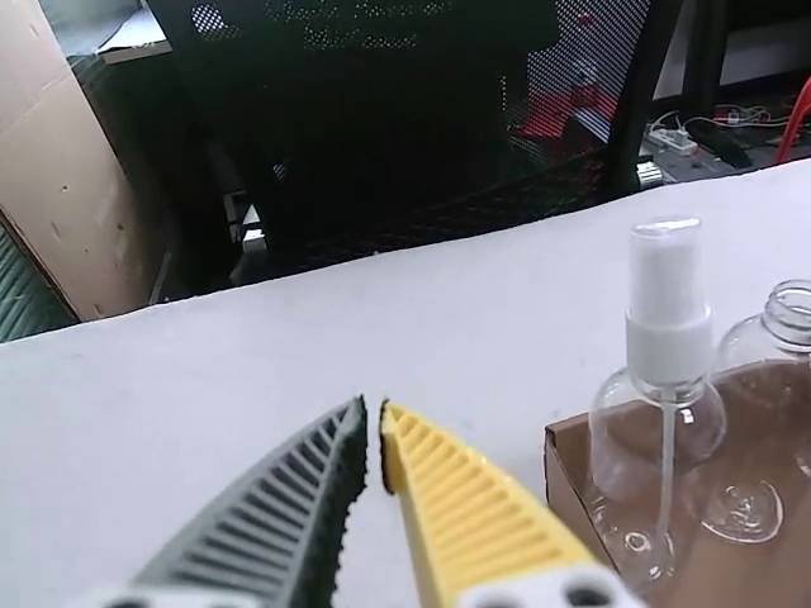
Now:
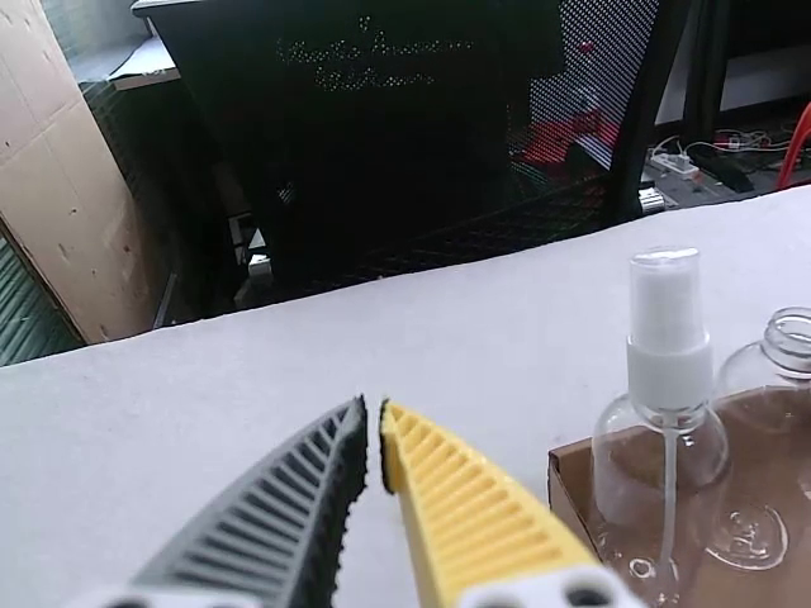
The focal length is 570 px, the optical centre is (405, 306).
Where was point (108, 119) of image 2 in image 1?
[98, 95]
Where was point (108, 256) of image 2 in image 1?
[101, 234]
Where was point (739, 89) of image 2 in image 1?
[739, 63]
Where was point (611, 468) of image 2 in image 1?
[608, 443]
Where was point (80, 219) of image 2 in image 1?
[72, 197]
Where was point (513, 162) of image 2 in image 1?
[512, 136]
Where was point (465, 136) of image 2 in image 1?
[462, 109]
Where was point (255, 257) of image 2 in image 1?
[249, 233]
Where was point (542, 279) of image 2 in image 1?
[540, 254]
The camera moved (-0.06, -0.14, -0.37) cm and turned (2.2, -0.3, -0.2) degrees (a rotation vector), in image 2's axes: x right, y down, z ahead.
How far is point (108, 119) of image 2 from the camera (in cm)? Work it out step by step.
Match in image 1: (98, 95)
Lens distortion: small
Corrected for the turn = (98, 95) rotated by (-2.2, 0.3, 0.2) degrees = (107, 119)
Disparity in x = 107 - 108 = -1 px, too small to triangulate
Depth by eye ~ 111.1 cm
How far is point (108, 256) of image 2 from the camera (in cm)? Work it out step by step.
Match in image 1: (101, 234)
Lens distortion: small
Corrected for the turn = (101, 234) rotated by (-2.2, 0.3, 0.2) degrees = (106, 255)
Disparity in x = 106 - 108 = -2 px, too small to triangulate
Depth by eye ~ 99.7 cm
